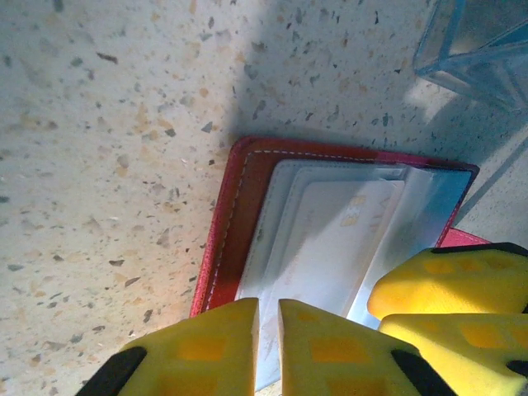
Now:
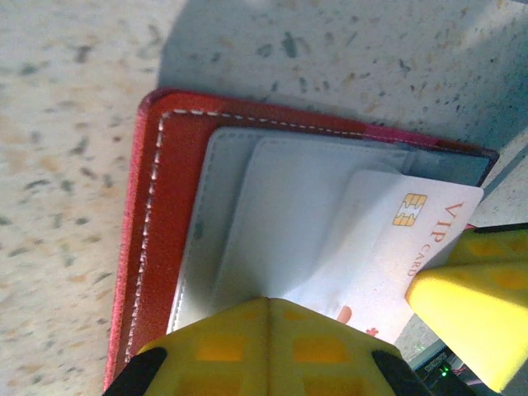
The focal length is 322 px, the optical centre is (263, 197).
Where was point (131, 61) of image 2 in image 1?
[324, 121]
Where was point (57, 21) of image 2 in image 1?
[306, 100]
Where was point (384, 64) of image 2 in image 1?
[424, 134]
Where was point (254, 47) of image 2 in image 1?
[371, 119]
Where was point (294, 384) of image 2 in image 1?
on the gripper
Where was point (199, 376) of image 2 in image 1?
on the gripper
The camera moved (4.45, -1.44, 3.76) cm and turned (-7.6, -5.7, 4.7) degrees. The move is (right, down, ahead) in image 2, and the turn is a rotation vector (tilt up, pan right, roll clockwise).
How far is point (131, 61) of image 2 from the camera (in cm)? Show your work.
Same point in image 1: (324, 121)
Lens distortion: small
Corrected for the turn = (324, 121) rotated by (7.6, 5.7, -4.7) degrees = (353, 65)
Parallax in x = 353 - 131 = 222 px
Pixels from centre = 353 - 263 = 90 px
Depth = (focal length * move right - pixels from centre * move ahead) / parallax = (322 * 4.45 - 90 * 3.76) / 222 = (1432.9 - 338.4) / 222 = 1094.5 / 222 = 4.9 cm
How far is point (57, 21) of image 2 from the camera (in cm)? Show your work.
Same point in image 1: (306, 100)
Lens distortion: small
Corrected for the turn = (306, 100) rotated by (7.6, 5.7, -4.7) degrees = (332, 44)
Parallax in x = 332 - 57 = 275 px
Pixels from centre = 332 - 263 = 69 px
Depth = (focal length * move right - pixels from centre * move ahead) / parallax = (322 * 4.45 - 69 * 3.76) / 275 = (1432.9 - 259.44) / 275 = 1173.46 / 275 = 4.3 cm
